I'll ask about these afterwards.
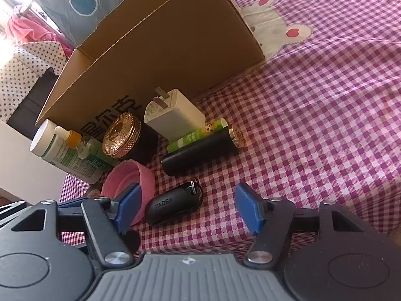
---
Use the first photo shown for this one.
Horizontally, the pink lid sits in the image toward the left.
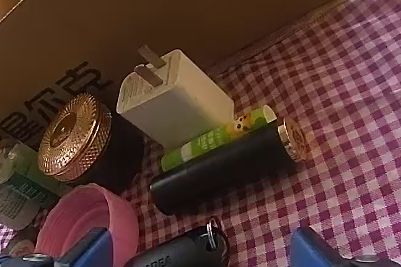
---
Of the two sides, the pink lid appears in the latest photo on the left.
